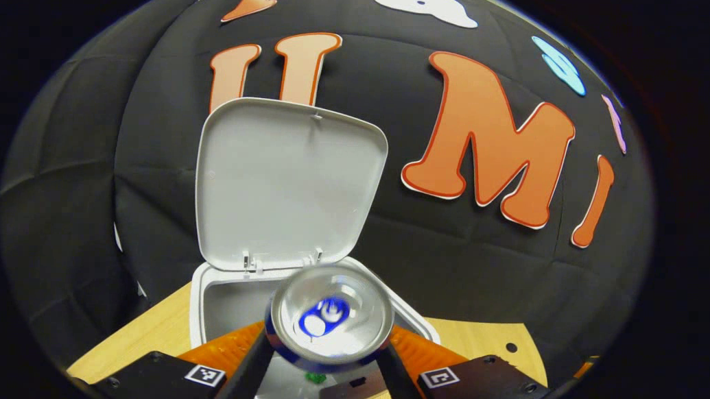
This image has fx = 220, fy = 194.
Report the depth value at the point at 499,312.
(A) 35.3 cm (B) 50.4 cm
(B) 50.4 cm
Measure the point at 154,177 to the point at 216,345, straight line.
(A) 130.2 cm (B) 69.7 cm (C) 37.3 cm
(B) 69.7 cm
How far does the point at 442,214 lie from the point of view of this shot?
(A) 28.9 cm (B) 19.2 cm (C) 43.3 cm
(C) 43.3 cm
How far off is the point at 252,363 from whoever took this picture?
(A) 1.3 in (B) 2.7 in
(B) 2.7 in
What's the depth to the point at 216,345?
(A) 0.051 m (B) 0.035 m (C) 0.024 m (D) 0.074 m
(D) 0.074 m
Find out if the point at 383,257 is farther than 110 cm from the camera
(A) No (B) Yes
(A) No
